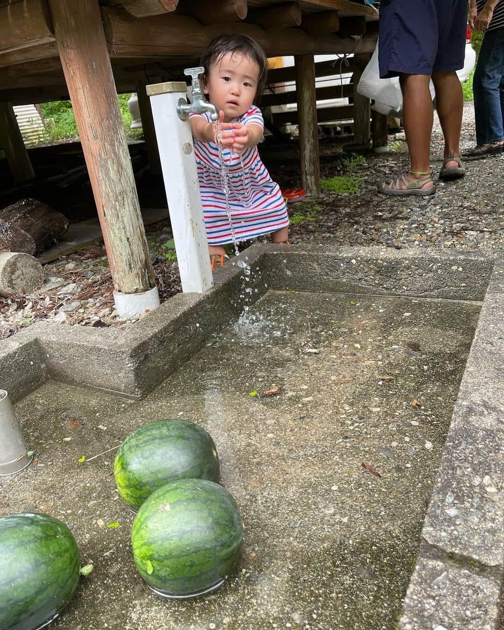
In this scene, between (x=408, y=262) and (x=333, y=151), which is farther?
(x=333, y=151)

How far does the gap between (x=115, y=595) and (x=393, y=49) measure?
16.4 feet

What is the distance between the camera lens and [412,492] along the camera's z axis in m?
1.74

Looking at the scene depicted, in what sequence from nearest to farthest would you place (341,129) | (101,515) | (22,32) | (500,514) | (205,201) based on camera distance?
(500,514) < (101,515) < (22,32) < (205,201) < (341,129)

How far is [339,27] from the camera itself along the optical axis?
6.18 metres

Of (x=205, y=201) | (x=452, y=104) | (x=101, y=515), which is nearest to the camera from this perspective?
(x=101, y=515)

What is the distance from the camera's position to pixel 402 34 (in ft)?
15.4

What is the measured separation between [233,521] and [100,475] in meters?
0.81

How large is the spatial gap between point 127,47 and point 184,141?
995 mm

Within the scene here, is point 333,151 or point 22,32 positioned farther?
point 333,151

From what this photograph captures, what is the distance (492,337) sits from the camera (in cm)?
203

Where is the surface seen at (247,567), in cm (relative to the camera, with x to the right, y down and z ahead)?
(-2, 78, 154)

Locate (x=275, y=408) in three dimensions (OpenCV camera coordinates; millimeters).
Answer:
(106, 429, 2297)

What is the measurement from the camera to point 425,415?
2113 mm

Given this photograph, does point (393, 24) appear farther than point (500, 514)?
Yes

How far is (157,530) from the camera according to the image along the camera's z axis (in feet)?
4.51

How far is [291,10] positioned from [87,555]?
4528 millimetres

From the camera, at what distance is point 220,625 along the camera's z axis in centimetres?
138

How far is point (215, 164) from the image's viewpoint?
12.4 feet

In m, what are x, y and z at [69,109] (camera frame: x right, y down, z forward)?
(-7.90, -8.91, 21.59)

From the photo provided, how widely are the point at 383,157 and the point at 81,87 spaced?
617 cm

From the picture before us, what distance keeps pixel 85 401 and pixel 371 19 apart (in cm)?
648

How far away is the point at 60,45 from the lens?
2900mm
